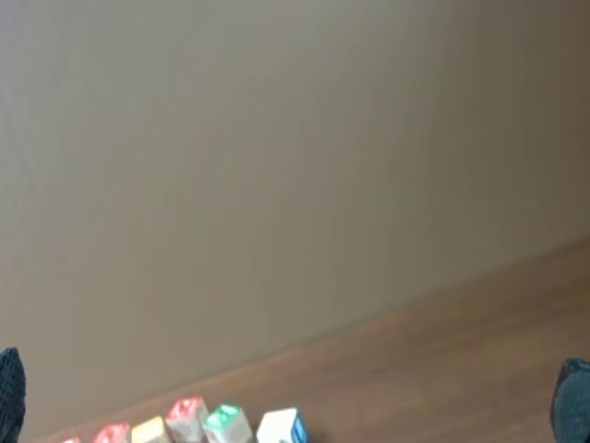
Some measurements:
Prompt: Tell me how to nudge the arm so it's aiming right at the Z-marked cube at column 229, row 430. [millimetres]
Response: 56 mm to the left; 335 mm down

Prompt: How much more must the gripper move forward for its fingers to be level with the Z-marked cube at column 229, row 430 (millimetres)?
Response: 282 mm

